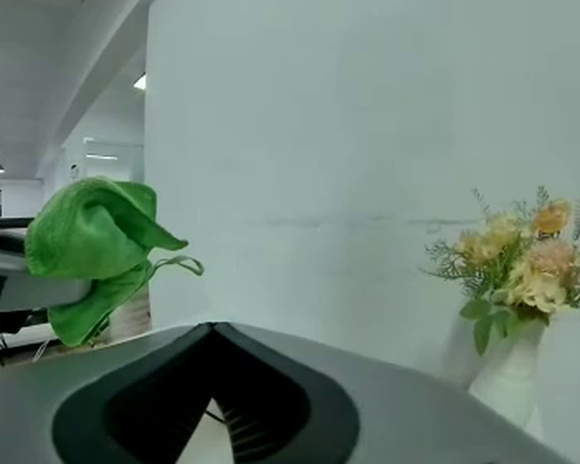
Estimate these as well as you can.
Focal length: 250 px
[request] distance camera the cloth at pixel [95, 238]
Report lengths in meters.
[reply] Maybe 0.108 meters.
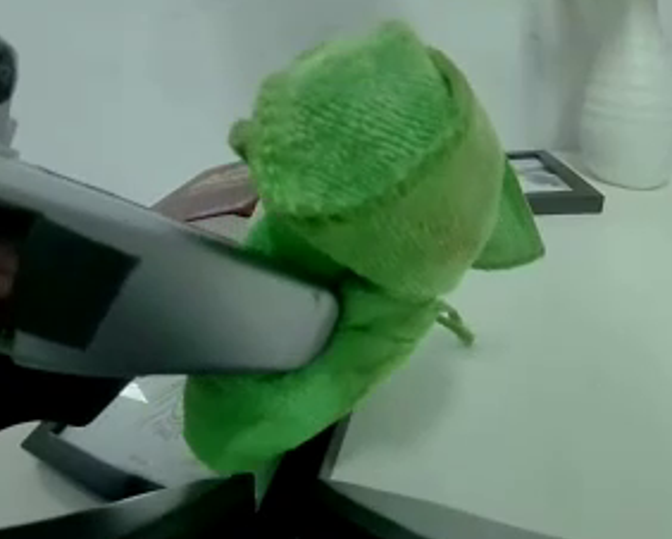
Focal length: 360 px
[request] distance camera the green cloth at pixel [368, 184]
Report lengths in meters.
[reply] Maybe 0.072 meters.
